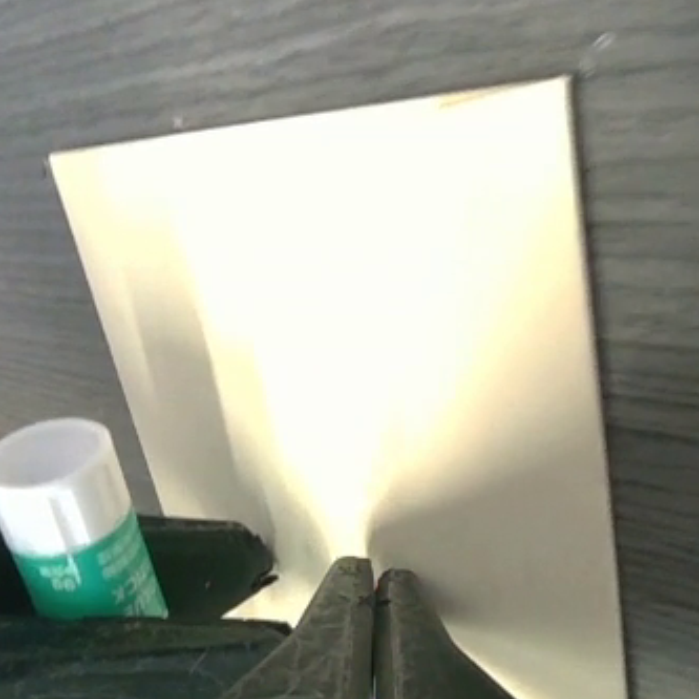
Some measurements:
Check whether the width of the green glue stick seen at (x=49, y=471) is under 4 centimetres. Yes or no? yes
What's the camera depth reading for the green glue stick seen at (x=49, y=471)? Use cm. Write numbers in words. thirteen centimetres
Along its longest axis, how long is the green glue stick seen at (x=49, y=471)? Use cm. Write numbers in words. three centimetres
